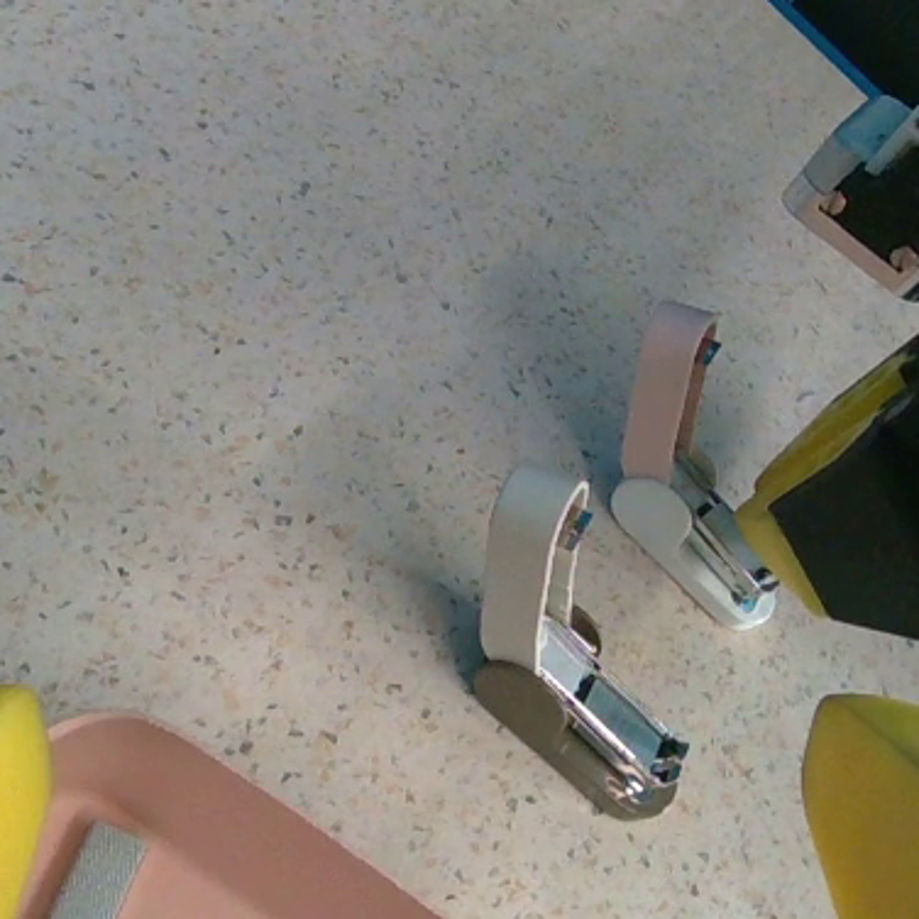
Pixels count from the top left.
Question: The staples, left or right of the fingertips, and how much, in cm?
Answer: left: 6.6 cm

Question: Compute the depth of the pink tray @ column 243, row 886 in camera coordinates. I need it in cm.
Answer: 19.8 cm

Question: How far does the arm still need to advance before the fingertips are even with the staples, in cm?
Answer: 5.3 cm

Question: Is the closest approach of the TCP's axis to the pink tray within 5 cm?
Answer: no

